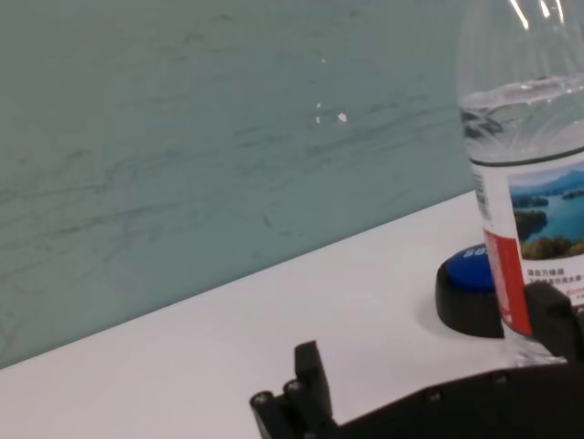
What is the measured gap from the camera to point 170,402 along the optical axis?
37.3 cm

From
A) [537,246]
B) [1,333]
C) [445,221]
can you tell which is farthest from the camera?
[445,221]

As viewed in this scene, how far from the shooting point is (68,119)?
48.0cm

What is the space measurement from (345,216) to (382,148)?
81 millimetres

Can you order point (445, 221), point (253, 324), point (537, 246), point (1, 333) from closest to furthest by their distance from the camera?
point (537, 246) → point (253, 324) → point (1, 333) → point (445, 221)

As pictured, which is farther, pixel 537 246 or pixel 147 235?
pixel 147 235

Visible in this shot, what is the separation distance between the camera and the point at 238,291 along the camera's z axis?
0.52 m

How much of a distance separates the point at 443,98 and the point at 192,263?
31.4 cm

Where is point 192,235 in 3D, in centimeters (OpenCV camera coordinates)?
(-9.6, 1.6, 53.4)

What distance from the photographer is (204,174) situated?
1.726 ft

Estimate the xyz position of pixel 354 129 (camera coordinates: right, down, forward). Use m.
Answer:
(0.064, -0.092, 0.565)

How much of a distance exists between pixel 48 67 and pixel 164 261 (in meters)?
0.20

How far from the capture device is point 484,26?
241 millimetres

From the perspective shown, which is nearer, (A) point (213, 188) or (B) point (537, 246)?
(B) point (537, 246)

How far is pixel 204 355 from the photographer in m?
0.42

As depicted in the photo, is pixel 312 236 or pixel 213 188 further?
pixel 312 236

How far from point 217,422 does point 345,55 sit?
367mm

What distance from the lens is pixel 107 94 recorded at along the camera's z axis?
48.6cm

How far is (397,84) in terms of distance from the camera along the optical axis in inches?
22.44

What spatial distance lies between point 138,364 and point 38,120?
22.1 centimetres

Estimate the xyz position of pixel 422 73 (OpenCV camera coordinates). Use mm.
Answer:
(136, -151, 576)

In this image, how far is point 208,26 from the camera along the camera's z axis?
500 mm

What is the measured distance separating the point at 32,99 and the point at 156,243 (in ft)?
0.53
